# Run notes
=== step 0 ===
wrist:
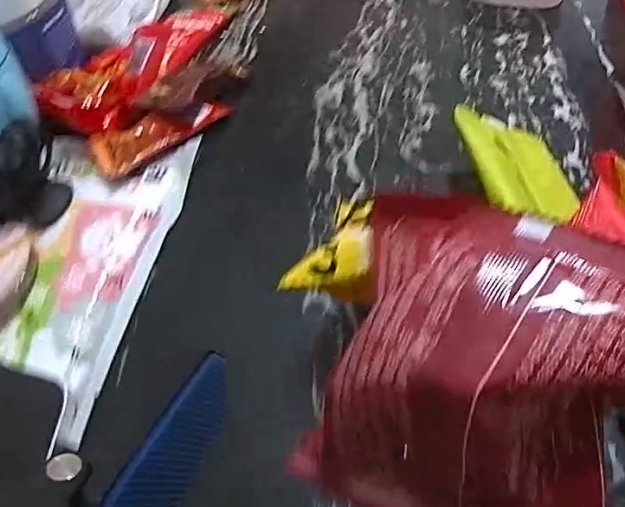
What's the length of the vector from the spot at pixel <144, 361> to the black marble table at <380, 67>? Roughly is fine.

Approx. 8 in.

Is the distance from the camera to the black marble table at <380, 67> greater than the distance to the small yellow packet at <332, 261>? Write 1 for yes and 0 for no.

1

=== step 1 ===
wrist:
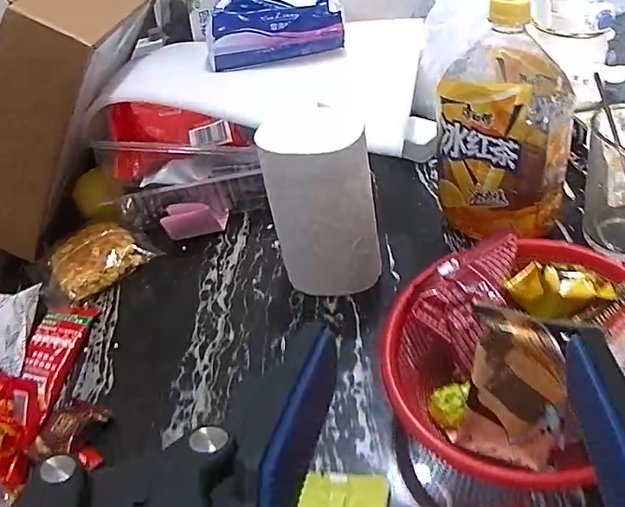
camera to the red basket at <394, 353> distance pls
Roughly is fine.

Approx. 11 in.

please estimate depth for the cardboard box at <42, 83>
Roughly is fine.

Approx. 15 in.

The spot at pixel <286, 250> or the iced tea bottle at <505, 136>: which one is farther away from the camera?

The spot at pixel <286, 250>.

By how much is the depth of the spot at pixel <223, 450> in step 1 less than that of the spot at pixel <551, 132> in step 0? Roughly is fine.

6 in.

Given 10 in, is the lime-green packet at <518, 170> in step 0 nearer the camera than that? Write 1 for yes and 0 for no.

1

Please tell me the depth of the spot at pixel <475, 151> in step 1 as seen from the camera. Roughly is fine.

Approx. 15 in.

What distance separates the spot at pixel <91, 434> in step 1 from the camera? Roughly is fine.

Approx. 14 in.

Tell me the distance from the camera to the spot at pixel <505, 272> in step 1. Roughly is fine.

Approx. 12 in.

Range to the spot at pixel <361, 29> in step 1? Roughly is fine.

Approx. 22 in.

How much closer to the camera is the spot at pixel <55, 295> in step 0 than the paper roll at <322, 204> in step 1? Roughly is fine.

5 in.

